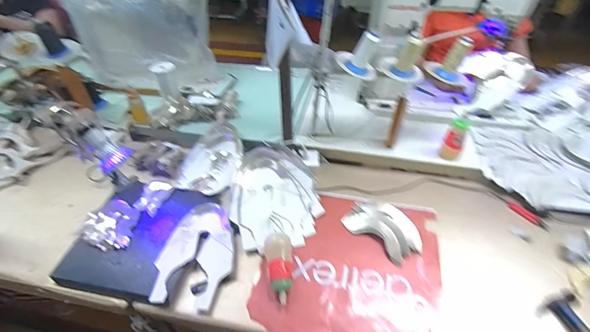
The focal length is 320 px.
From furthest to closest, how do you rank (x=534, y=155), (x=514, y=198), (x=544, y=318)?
(x=534, y=155), (x=514, y=198), (x=544, y=318)

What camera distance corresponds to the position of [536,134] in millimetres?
1021

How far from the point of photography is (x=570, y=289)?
66.7 cm

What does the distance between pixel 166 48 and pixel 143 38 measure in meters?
0.09

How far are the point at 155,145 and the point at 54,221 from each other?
0.34m

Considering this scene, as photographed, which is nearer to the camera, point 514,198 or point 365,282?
point 365,282

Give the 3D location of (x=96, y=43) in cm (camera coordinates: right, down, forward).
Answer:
(-83.7, -51.8, 133.5)

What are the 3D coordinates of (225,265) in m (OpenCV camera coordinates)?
(-0.162, 0.231, 0.734)

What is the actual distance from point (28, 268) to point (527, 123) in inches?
58.15

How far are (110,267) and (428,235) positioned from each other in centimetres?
77.8

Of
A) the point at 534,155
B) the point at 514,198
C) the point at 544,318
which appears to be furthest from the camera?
the point at 534,155

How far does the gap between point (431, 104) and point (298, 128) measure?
0.50 metres

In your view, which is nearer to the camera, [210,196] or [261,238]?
[261,238]

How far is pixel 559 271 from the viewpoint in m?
0.70

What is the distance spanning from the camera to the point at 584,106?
1.06 metres

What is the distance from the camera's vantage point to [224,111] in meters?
1.12

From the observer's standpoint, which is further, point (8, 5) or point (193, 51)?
point (8, 5)

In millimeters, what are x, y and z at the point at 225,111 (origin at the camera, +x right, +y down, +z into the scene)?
(-245, -194, 1123)

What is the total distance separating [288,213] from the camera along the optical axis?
2.764ft

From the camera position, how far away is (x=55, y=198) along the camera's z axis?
903 mm

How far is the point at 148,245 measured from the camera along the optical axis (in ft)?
2.56

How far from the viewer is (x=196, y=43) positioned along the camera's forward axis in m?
1.20

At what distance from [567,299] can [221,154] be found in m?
0.93
